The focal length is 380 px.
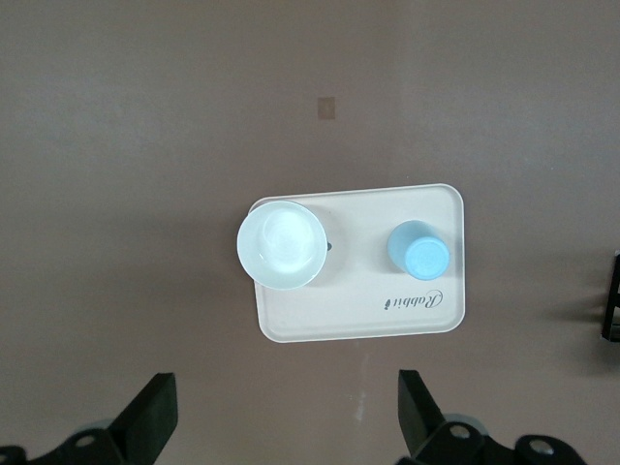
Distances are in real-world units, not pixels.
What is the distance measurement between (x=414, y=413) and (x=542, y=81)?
535 millimetres

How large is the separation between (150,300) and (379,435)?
0.416 meters

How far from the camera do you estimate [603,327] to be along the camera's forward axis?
1.813 feet

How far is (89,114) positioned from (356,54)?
38.1cm

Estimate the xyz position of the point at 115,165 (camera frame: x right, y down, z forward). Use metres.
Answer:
(-0.284, -0.103, 0.536)

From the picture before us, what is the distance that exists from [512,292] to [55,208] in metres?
0.685

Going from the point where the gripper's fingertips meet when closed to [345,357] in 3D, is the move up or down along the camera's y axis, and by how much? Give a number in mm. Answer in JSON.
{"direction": "down", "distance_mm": 123}

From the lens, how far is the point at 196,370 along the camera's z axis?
23.05 inches

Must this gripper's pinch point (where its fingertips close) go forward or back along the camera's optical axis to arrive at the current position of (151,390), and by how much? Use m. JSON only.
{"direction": "back", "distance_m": 0.031}

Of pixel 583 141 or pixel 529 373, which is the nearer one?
pixel 583 141

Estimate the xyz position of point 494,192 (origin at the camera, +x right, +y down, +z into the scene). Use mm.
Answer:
(255, -63, 526)

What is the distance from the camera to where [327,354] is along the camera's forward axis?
574mm

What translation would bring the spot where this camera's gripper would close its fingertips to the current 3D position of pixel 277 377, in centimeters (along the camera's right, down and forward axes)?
(-4.5, 15.6, 41.9)

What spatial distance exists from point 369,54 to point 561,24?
0.251 m

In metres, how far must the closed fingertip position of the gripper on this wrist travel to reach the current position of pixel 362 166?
0.403

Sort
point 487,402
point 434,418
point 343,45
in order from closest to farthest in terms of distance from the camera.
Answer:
point 434,418 < point 343,45 < point 487,402

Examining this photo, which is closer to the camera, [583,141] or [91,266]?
[583,141]

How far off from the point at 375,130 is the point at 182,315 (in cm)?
39.4

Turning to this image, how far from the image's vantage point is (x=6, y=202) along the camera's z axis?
55.0cm

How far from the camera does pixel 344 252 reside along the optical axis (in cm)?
54.6

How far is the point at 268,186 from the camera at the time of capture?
534 millimetres

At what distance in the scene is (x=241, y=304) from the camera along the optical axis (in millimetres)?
565

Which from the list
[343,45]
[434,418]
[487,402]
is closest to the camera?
[434,418]

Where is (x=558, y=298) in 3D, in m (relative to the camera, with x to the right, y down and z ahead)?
(0.362, 0.091, 0.548)

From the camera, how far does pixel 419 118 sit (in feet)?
1.680

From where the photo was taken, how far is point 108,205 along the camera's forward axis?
547 mm

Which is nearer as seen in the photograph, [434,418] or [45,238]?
[434,418]
